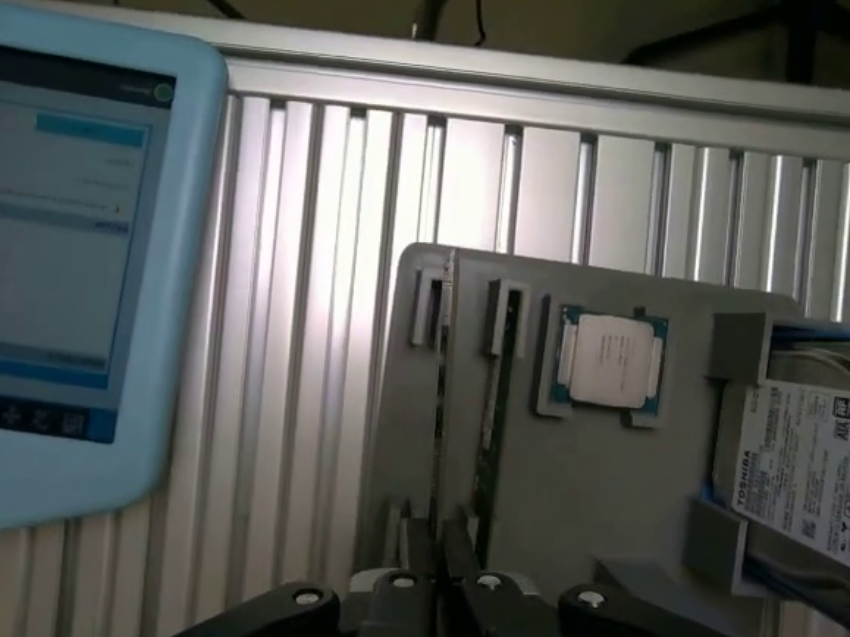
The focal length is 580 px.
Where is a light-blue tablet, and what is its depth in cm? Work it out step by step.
Position in the image: (38, 225)
Edge pixels: (73, 18), (73, 515)
Size in pixels = 515 - 18 = 497 px
Physical size ≈ 21.8 cm
Distance from the camera = focal length · physical size / size in pixels = 580 · 21.8 / 497 = 25.4 cm
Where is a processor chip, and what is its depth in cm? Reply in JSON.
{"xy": [612, 360], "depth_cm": 27.2}
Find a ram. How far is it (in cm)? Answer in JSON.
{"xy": [488, 460], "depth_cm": 26.9}
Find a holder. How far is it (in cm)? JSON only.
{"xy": [580, 474], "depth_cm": 28.4}
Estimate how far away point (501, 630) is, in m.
0.090
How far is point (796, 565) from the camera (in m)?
0.223
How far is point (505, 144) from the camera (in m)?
0.298
